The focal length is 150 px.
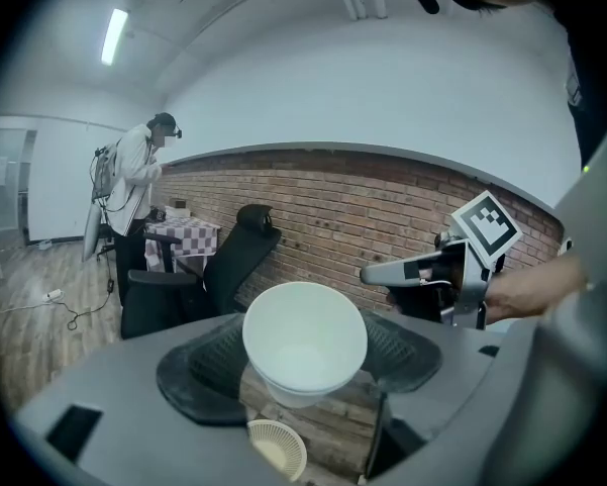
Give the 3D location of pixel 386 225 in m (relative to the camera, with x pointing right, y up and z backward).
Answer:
(0.464, 0.095, -0.789)

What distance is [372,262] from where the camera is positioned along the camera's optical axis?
84.1cm

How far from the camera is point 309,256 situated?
0.99 m

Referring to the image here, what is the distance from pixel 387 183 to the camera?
759mm

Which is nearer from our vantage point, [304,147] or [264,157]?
[304,147]

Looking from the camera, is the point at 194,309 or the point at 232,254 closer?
the point at 194,309

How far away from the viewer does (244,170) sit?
114.1cm

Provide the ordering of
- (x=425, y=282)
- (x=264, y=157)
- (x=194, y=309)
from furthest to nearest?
1. (x=264, y=157)
2. (x=194, y=309)
3. (x=425, y=282)

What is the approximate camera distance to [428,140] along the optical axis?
0.53m

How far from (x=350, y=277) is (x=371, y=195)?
0.50 meters

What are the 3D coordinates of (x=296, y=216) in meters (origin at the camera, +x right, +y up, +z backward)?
(-0.047, 0.175, -1.001)

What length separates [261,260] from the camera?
28.97 inches

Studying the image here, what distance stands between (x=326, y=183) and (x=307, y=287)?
2.968 feet

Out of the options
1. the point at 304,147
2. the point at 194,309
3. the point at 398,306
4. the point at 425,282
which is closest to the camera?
the point at 425,282

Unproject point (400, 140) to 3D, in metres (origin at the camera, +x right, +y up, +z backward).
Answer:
(0.479, 0.501, -0.589)

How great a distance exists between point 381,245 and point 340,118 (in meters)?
0.75

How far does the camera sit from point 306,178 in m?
0.94

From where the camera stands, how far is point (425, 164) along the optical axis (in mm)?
654

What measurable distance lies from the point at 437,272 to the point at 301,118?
102.9cm

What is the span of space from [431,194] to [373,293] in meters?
0.66

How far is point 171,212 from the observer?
127.2 centimetres

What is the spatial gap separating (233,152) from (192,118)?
41.16 inches

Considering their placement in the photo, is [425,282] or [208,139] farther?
[208,139]
